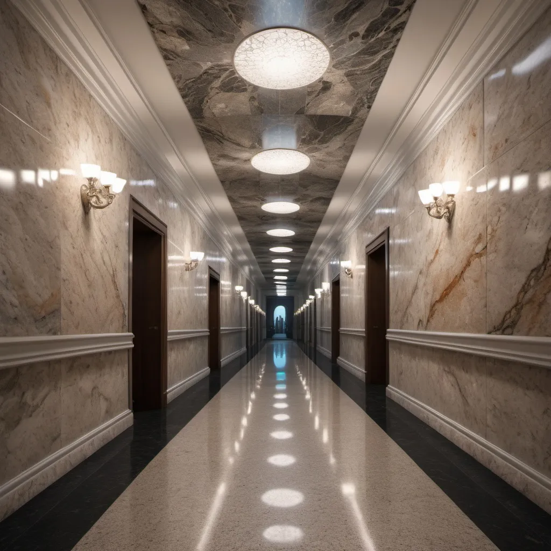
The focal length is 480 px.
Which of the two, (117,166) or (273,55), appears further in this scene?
(117,166)

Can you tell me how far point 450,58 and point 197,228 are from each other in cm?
641

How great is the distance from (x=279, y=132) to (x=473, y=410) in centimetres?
388

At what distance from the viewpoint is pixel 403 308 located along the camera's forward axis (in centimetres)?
646

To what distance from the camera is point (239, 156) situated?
6.88m

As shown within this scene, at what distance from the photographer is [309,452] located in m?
4.16

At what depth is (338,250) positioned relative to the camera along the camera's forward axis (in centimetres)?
1328

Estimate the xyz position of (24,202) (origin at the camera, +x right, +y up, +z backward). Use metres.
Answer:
(-1.65, 0.48, -3.13)

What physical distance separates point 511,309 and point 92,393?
3.53 meters

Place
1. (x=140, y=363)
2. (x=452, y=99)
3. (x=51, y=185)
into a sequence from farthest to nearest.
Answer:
(x=140, y=363) > (x=452, y=99) > (x=51, y=185)

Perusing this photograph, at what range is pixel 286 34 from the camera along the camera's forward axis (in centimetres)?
378

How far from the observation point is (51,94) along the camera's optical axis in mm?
3541

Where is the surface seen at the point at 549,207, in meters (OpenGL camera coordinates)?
(1.70, 0.42, -2.97)

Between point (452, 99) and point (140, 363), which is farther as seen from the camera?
point (140, 363)

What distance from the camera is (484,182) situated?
3.95m

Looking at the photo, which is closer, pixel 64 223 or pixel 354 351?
pixel 64 223

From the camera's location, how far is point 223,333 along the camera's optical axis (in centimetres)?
1318

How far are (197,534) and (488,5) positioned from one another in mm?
3942

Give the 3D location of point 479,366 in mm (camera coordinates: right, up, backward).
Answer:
(1721, -771, -4039)

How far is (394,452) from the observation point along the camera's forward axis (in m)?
4.20

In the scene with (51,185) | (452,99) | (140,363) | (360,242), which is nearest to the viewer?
(51,185)

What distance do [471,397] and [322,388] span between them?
4.29 m

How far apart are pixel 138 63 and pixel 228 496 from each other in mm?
3699
